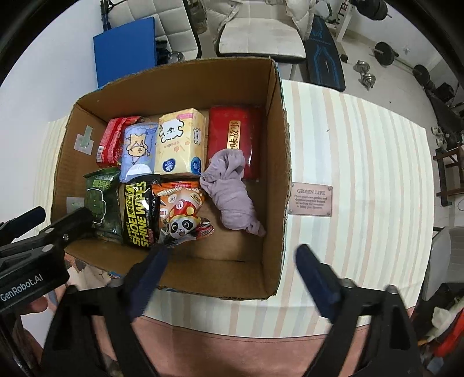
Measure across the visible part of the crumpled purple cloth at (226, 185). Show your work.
Real size ≈ 9.7 cm
Edges: (217, 152), (239, 230)
Size in pixels = √((239 − 217)² + (230 − 152)²) = 81 px
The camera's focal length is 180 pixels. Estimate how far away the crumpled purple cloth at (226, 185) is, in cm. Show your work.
Depth = focal length × real size / size in pixels = 180 × 9.7 / 81 = 21.6 cm
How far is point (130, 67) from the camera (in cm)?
49.8
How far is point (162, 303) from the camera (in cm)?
25.7
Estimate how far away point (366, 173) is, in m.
0.24
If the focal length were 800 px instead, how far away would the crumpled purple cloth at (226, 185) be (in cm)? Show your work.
Depth = focal length × real size / size in pixels = 800 × 9.7 / 81 = 95.8 cm
